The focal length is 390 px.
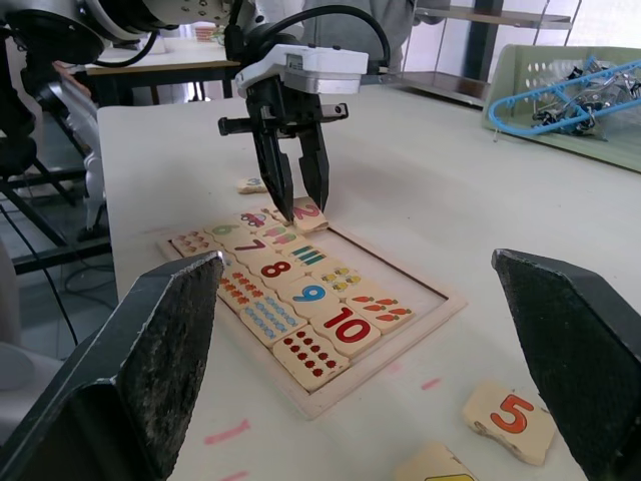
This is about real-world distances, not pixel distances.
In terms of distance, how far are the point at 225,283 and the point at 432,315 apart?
133 millimetres

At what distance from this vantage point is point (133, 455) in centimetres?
6.1

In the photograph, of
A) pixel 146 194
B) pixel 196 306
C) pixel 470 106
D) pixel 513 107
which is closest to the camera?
pixel 196 306

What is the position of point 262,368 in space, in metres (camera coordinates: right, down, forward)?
(-0.029, 0.066, 0.203)

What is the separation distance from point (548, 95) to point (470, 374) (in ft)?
1.642

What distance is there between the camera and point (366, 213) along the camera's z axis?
34.8 centimetres

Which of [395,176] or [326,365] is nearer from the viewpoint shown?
[326,365]

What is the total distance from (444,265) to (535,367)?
201 mm

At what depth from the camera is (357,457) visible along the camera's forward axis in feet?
0.537

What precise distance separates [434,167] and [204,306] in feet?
1.311

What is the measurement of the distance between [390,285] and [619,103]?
480 millimetres

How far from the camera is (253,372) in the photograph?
202 millimetres

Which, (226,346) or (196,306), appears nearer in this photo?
(196,306)

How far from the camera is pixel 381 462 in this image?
0.162 metres

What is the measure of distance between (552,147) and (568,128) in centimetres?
3.9

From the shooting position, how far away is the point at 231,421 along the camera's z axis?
17.9 cm

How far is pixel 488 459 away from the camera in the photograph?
0.162 metres

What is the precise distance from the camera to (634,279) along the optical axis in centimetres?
26.4

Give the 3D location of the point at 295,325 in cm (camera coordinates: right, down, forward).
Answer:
(-1.3, 4.8, 22.5)

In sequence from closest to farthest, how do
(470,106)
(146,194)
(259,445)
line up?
1. (259,445)
2. (146,194)
3. (470,106)

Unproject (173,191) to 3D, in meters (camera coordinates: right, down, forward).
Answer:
(-0.148, -0.051, 0.398)

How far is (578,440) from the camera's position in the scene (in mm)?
71
